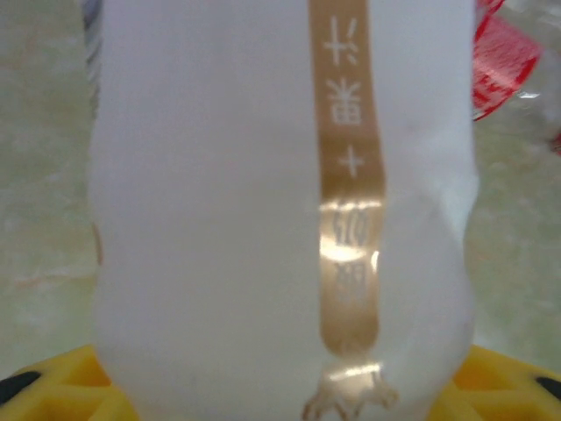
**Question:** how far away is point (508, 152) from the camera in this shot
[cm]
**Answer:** 27.7 cm

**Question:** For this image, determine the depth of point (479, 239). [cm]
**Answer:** 25.2 cm

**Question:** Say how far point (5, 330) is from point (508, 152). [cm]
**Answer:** 35.9 cm

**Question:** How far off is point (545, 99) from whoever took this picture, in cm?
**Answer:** 24.0 cm

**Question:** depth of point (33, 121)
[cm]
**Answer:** 20.2 cm

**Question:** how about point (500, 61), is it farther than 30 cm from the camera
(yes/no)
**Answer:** no

